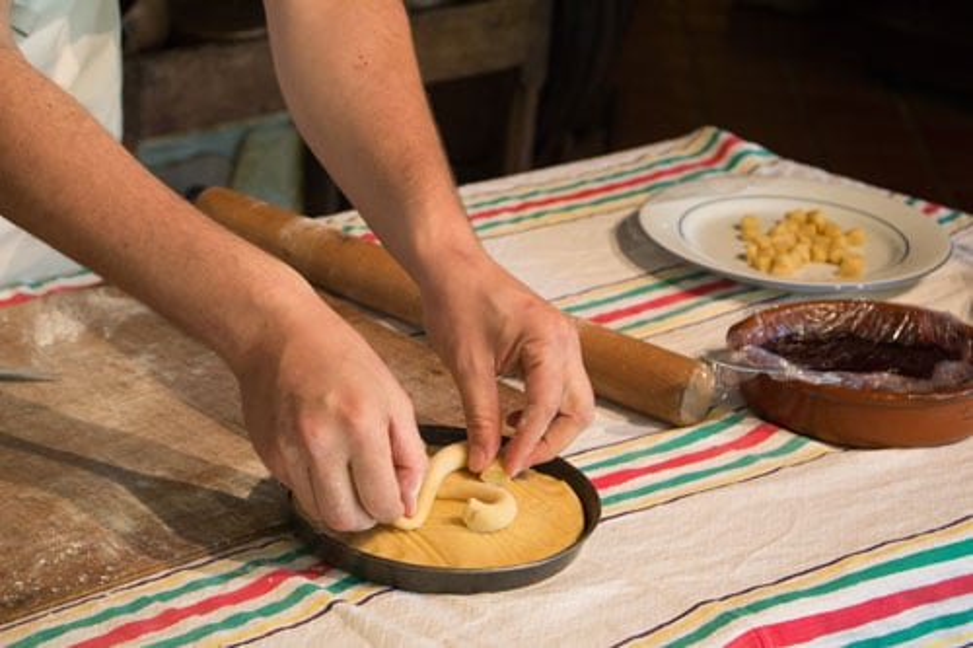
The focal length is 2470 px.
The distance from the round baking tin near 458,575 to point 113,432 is 0.3 m.
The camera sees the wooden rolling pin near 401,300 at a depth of 1.9 m.
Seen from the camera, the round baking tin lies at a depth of 1.5 m.
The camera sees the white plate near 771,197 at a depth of 2.2 m.
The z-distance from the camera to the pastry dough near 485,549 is 1.6 m.
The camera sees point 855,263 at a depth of 2.0 m.
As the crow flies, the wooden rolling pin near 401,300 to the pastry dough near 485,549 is 0.4 m.
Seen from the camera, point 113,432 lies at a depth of 1.7 m.
